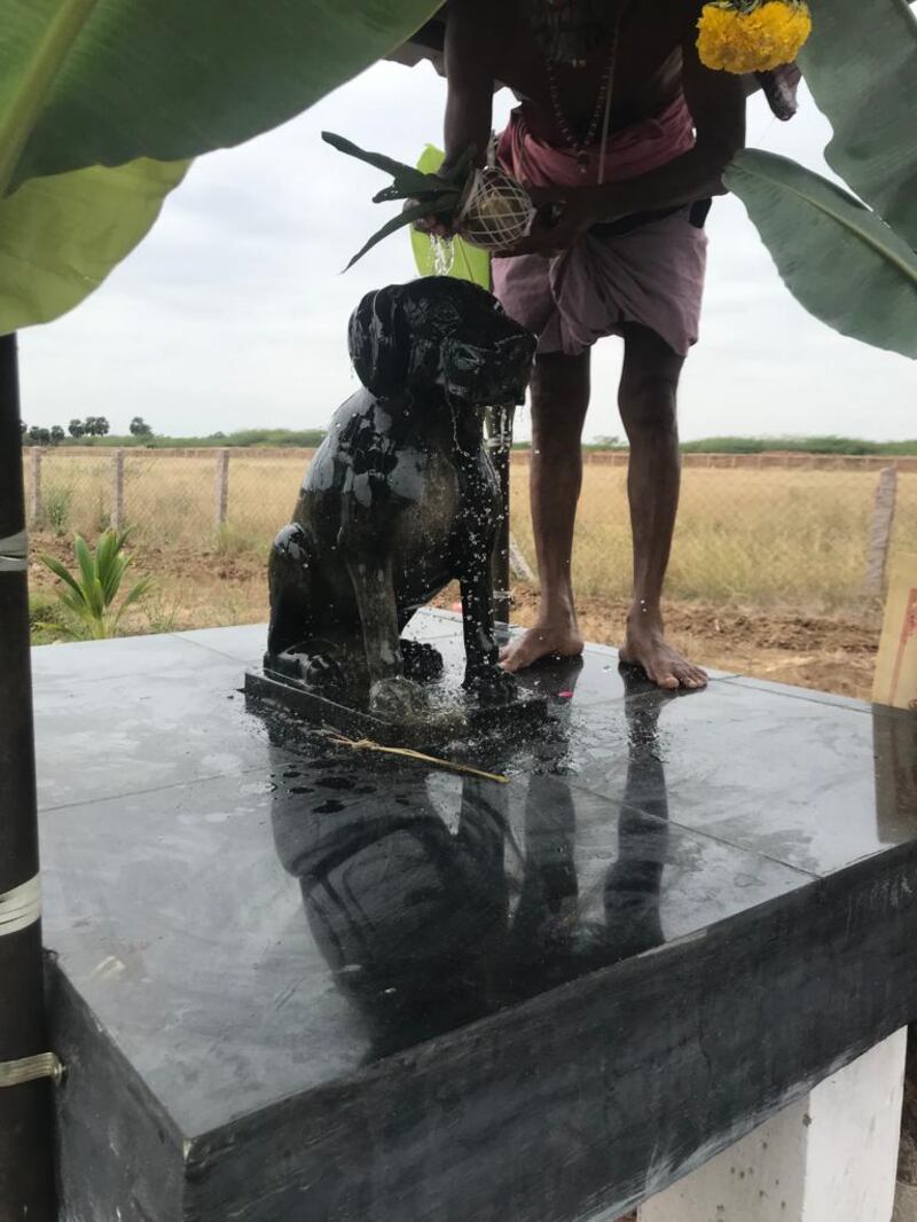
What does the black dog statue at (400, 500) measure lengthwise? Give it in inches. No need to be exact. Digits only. 23
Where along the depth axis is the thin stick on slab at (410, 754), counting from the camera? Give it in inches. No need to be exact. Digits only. 74
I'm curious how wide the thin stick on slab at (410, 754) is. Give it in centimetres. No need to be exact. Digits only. 1
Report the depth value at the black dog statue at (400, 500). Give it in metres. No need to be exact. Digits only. 1.90
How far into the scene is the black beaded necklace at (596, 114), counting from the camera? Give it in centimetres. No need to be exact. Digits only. 236
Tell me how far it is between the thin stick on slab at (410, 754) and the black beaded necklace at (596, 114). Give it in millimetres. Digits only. 1184
